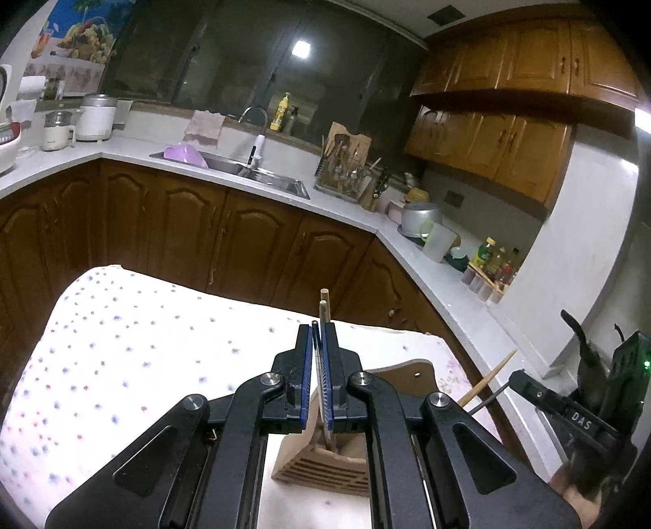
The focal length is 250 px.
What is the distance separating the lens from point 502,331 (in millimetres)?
685

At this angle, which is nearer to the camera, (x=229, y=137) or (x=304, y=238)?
(x=304, y=238)

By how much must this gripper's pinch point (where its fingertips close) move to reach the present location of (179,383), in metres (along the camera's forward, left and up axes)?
(0.126, 0.167, -0.110)

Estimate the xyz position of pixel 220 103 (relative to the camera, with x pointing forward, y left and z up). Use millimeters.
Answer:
(1343, 626, 1106)

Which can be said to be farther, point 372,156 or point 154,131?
point 372,156

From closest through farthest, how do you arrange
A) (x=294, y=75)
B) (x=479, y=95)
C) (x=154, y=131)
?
1. (x=479, y=95)
2. (x=154, y=131)
3. (x=294, y=75)

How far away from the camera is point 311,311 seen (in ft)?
4.544

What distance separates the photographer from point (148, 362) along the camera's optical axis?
0.844ft

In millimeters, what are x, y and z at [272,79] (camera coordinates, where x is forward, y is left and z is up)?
(1328, 277, 1260)

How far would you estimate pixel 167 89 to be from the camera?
1.204 m

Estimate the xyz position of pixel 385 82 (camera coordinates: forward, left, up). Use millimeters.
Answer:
(1402, -517, 1335)

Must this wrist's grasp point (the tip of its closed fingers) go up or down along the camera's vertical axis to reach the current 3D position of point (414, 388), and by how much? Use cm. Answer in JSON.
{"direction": "down", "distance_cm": 7.4}

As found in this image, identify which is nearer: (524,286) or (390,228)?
(524,286)

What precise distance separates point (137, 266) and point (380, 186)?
4.752ft

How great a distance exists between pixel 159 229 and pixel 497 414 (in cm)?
141.2

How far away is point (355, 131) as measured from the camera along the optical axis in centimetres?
155.9

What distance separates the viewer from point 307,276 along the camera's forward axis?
1265 mm

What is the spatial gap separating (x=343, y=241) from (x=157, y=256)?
3.064 ft

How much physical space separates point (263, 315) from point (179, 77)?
71.41 inches

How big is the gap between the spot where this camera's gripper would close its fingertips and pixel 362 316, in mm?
1030

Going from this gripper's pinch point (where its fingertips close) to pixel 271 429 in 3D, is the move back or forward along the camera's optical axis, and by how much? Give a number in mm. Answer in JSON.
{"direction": "back", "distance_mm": 67}

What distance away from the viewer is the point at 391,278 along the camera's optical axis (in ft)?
3.190

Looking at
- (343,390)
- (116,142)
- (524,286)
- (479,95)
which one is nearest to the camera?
(343,390)

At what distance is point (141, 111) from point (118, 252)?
3.159ft

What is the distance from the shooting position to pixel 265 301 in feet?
4.300

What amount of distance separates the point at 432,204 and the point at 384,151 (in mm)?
647

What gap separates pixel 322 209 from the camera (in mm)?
1100
